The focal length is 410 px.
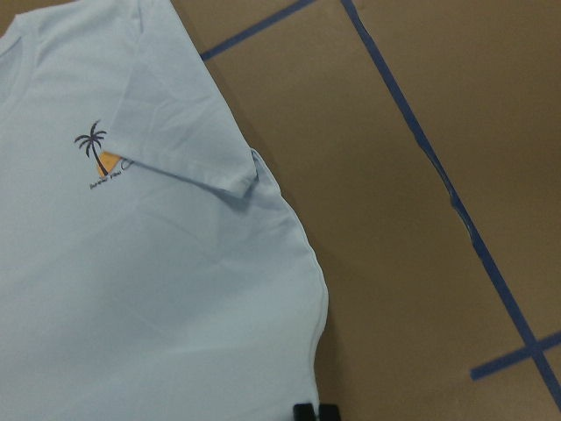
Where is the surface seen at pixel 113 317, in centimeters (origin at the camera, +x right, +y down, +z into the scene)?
(-17.6, 11.3, 42.4)

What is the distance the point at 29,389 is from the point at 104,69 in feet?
1.184

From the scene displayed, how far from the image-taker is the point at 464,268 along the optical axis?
1.222ft

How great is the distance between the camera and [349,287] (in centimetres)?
38.8

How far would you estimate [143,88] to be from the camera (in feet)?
1.494

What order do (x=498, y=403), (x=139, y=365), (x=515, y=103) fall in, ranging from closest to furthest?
(x=498, y=403), (x=515, y=103), (x=139, y=365)

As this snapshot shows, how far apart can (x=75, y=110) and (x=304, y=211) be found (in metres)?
0.291

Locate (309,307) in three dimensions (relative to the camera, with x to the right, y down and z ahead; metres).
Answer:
(0.027, 0.094, 0.388)

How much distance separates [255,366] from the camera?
38.7cm

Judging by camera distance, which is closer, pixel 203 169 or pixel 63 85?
pixel 203 169

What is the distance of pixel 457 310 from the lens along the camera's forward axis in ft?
1.210

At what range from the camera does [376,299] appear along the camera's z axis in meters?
0.382

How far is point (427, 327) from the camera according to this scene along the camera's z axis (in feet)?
1.219

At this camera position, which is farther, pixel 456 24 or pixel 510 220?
pixel 456 24

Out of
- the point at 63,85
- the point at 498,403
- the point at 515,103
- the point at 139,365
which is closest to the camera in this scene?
the point at 498,403

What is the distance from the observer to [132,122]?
451 millimetres

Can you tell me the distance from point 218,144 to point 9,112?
267 millimetres

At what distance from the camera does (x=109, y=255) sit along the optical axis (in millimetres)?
434

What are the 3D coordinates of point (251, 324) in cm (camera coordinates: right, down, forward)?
(-3.0, 11.3, 39.8)

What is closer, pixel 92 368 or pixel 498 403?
pixel 498 403

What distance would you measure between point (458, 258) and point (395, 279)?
6.0 centimetres

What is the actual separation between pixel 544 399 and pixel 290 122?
34.2 centimetres

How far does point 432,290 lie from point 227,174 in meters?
0.231
